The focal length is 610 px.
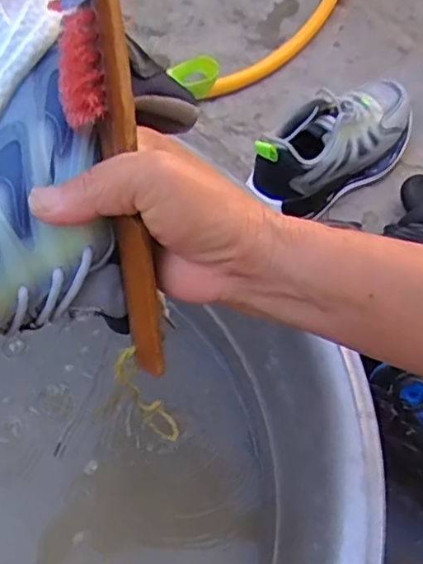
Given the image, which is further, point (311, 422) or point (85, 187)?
point (311, 422)

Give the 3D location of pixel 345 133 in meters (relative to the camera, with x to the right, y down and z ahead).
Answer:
(0.162, -0.174, 0.781)

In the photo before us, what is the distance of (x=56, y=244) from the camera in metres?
0.290

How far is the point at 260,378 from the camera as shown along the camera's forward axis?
54.7 cm

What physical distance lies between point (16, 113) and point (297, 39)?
0.822 metres

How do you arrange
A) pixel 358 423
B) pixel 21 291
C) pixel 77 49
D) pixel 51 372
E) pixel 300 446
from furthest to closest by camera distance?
pixel 51 372 → pixel 300 446 → pixel 358 423 → pixel 21 291 → pixel 77 49

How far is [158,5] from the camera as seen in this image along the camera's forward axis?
107.4 centimetres

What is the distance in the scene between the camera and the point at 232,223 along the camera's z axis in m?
0.272

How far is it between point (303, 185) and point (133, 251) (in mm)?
512

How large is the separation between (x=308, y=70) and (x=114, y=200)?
31.54 inches

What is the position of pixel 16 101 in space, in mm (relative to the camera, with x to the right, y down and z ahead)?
(-89, -80, 294)

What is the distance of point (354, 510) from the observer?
38.5 centimetres

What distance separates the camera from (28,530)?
0.524m

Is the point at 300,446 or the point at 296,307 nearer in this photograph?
the point at 296,307

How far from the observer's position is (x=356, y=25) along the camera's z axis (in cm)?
106.1

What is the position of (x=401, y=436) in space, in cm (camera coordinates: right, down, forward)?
(18.2, 14.8, 56.5)

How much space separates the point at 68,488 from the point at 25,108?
37.0cm

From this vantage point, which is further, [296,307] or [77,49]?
[296,307]

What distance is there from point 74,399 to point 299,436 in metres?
0.233

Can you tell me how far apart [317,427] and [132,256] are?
0.755 feet

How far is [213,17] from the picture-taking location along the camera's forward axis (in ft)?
3.471

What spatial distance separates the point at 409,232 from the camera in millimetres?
682

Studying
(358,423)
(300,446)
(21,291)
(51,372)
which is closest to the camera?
(21,291)
